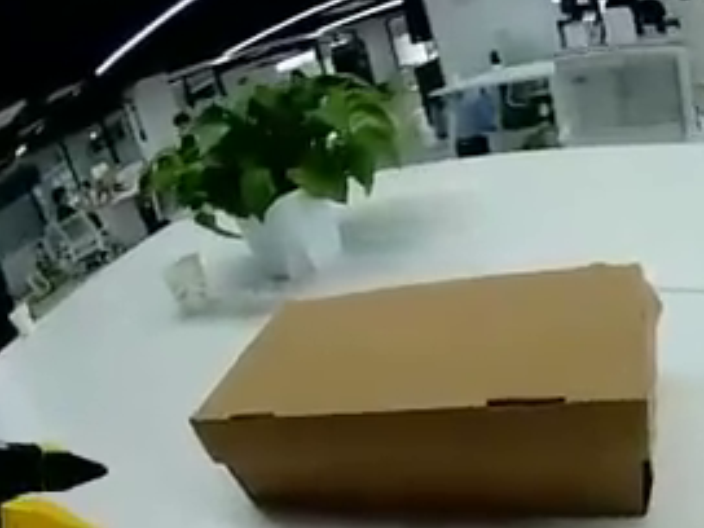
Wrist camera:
Quick check: how far is the surface at (529, 94) from the surface at (135, 283)? Use metres. Leave out the unit.
Answer:
3.95
Depth ordering question: the surface at (555, 34) in front of the surface at (694, 164) relative to the camera? Yes or no?
Answer:
no
Which one is farther, camera-wise: the surface at (135, 283) or the surface at (601, 355)?
Answer:
surface at (135, 283)
Relative to the camera, is the surface at (529, 94) farther off than the surface at (495, 45)? Yes or no?
Answer:
no
